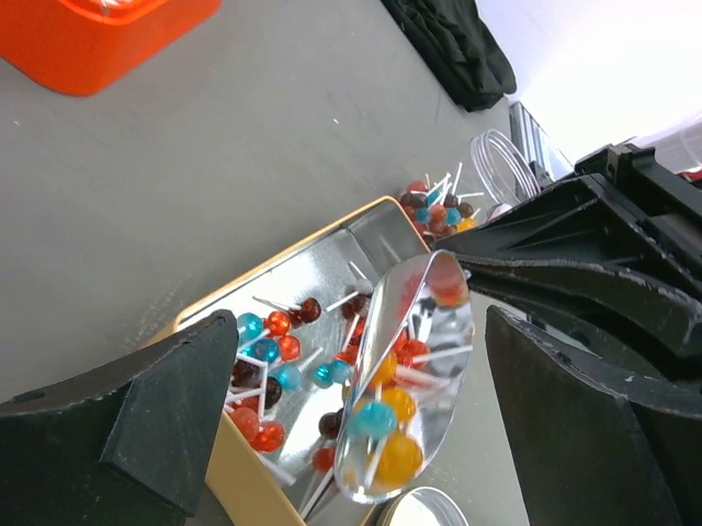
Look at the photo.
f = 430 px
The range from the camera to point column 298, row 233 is 29.6 cm.
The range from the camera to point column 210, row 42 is 31.7 cm.
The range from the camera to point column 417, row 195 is 38.1 cm.
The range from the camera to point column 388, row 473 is 12.4 cm.
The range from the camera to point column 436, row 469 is 29.1 cm.
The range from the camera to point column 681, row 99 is 83.2 cm.
